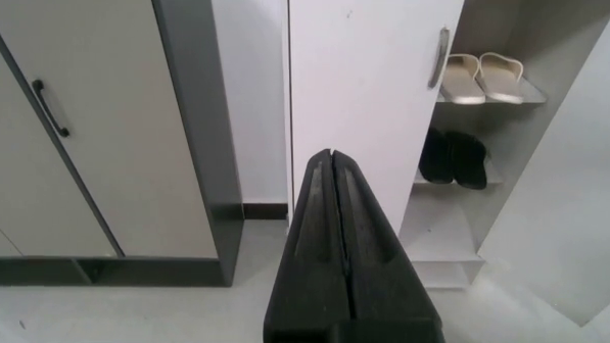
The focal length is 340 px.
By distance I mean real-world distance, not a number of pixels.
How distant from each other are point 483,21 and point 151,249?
0.949 meters

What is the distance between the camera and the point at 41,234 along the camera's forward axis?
81.9 cm

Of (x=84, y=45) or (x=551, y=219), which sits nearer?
(x=84, y=45)

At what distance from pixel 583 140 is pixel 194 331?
951 mm

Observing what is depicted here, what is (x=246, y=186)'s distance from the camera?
1.088m

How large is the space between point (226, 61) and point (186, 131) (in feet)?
0.946

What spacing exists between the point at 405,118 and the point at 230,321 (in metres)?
0.691

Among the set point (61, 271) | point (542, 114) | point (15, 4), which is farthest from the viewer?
point (61, 271)

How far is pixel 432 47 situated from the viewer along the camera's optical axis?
511 mm

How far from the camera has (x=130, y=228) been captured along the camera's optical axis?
79.0 cm

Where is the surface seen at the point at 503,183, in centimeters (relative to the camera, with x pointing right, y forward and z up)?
(45.5, 78.0, -2.7)

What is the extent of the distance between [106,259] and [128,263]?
0.091m

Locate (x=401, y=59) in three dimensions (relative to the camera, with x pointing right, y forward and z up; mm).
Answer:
(146, 522, 171)

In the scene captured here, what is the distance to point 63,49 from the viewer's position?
51.7 centimetres

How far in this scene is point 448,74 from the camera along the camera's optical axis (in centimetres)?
68.8

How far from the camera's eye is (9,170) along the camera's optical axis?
2.256 feet

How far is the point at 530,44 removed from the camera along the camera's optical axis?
2.294ft

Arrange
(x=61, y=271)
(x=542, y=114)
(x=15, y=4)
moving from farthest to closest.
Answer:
(x=61, y=271) → (x=542, y=114) → (x=15, y=4)

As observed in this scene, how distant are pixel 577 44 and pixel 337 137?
1.397 ft

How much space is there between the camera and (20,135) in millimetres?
626

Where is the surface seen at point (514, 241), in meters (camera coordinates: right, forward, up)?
(0.478, 0.772, -0.160)

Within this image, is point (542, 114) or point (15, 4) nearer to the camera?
point (15, 4)

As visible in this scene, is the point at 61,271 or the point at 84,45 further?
the point at 61,271
